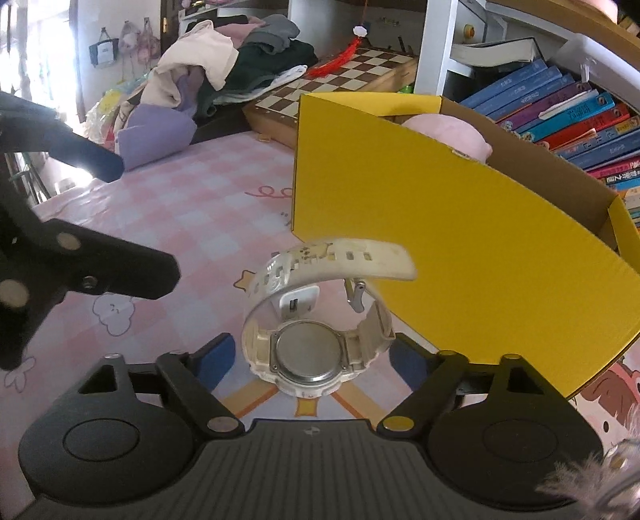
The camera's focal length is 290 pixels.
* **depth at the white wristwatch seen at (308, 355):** 136 millimeters
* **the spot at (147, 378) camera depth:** 73 millimeters
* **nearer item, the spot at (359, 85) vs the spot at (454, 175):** the spot at (454, 175)
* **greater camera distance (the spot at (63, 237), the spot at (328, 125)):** the spot at (328, 125)
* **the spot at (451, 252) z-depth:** 141 millimeters
